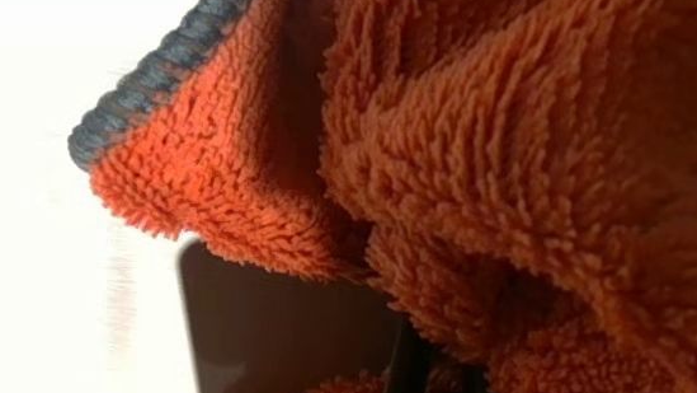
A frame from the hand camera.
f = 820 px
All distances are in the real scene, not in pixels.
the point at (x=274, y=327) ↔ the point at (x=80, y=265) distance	3.2 cm
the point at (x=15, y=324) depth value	13.9 cm
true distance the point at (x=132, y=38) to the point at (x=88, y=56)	0.7 cm
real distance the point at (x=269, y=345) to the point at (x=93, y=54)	5.3 cm
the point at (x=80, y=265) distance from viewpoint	13.6 cm
